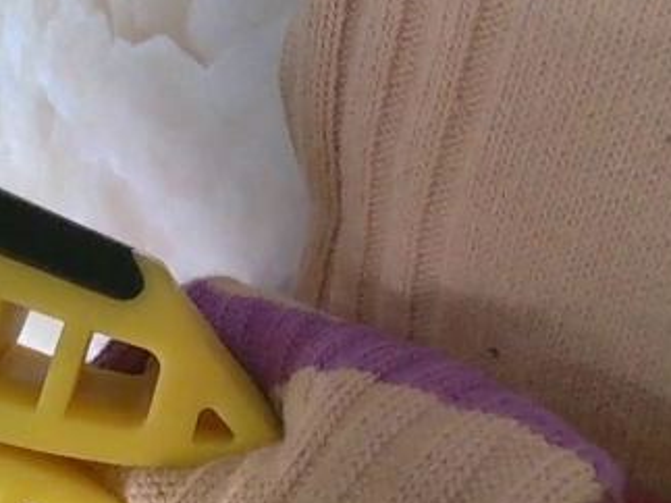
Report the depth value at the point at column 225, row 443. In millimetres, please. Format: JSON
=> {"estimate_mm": 107}
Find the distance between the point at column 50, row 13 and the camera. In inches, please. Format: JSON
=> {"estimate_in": 8}
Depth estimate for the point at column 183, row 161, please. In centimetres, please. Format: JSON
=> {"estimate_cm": 17}
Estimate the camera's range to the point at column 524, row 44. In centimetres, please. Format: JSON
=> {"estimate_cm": 11}
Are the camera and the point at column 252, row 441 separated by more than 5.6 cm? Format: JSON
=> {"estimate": true}
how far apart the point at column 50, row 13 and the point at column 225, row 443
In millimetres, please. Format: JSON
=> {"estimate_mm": 137}
